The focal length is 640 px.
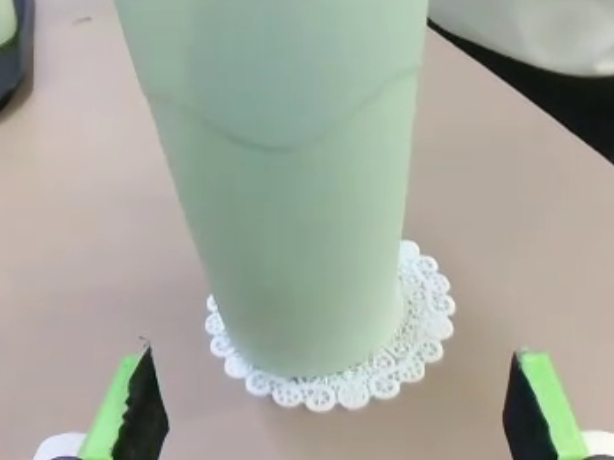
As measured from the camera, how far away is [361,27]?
0.132 metres

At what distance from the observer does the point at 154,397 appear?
135 millimetres

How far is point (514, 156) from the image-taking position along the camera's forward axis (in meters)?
0.315

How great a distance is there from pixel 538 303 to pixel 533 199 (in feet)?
0.217

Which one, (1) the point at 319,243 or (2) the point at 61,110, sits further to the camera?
(2) the point at 61,110

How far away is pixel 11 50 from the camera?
470 millimetres

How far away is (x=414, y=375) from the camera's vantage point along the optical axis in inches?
8.75

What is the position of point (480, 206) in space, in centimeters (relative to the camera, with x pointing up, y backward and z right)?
(1.1, -28.9, 8.0)

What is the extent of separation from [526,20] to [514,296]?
1.315 ft

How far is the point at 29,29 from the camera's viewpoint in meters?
0.493

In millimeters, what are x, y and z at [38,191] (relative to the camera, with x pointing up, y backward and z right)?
(19, -324, -145)

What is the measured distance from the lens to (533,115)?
0.344 m

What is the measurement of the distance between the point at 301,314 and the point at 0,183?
0.225 metres

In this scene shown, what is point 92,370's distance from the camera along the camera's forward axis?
0.766 ft

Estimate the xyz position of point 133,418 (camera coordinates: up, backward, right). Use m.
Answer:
(-0.037, -0.118, -0.034)

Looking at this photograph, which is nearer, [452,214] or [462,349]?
[462,349]

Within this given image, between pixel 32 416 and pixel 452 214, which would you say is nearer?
pixel 32 416

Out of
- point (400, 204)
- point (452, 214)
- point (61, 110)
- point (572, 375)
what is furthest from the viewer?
point (61, 110)

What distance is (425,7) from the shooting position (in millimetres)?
150

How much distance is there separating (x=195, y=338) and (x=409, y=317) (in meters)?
0.083

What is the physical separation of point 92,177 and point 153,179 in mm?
36

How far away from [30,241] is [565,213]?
25.5cm

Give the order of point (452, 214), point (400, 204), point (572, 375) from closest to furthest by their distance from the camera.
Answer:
point (400, 204), point (572, 375), point (452, 214)
